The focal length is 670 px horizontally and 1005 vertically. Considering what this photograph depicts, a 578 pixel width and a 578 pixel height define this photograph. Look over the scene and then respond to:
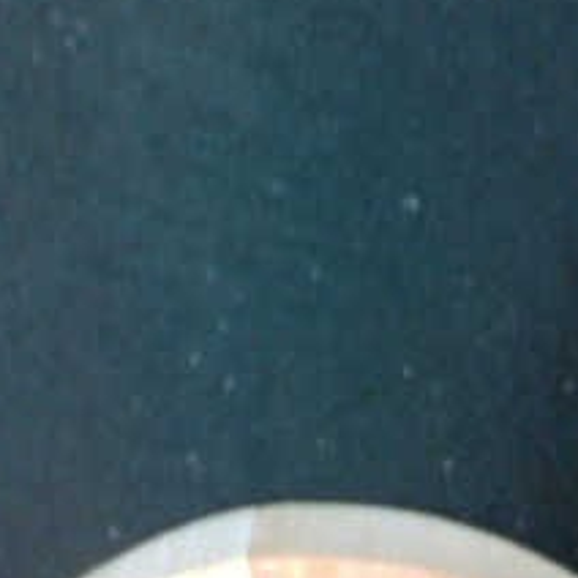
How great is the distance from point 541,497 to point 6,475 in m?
0.056

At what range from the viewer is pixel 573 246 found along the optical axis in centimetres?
6.5

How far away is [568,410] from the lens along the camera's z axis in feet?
0.222

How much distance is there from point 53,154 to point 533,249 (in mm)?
47

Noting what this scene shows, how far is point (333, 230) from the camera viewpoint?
0.066 m

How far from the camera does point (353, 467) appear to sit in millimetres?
70

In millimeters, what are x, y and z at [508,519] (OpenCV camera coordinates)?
(23, 16, 70)

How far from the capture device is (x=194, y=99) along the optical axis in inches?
2.55

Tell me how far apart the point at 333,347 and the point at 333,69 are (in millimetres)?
18

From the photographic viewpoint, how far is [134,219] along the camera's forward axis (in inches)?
2.64

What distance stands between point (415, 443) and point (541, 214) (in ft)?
0.065

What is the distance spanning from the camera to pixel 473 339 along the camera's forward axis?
0.067m

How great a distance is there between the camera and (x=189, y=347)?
0.069 metres

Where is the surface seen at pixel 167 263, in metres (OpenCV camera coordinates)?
(-0.012, -0.002, 0.068)

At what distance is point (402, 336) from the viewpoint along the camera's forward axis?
0.221 feet

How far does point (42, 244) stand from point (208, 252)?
17 millimetres

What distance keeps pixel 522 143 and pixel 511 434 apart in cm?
2.0

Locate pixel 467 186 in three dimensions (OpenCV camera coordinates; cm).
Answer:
(1.7, -0.7, 6.5)
